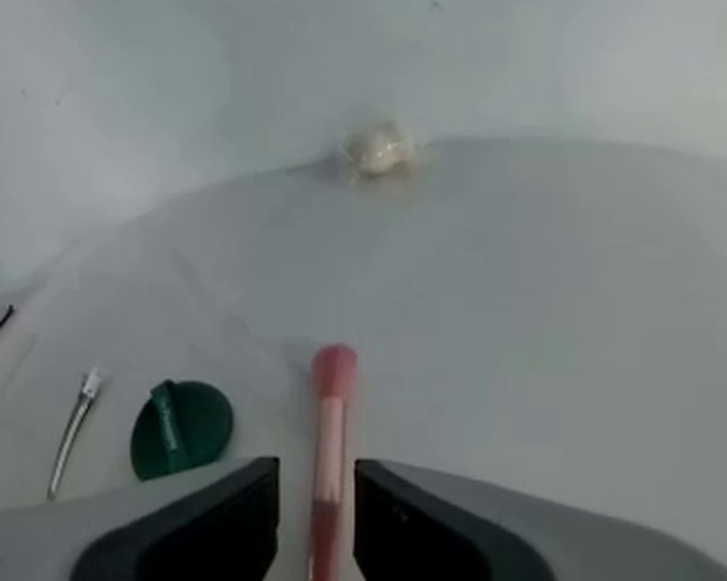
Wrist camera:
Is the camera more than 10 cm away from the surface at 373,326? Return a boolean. True
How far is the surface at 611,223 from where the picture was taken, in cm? 20.3
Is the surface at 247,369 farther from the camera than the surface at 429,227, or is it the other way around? surface at 429,227
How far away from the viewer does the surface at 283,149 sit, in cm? 33.4
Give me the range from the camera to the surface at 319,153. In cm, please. 33.5
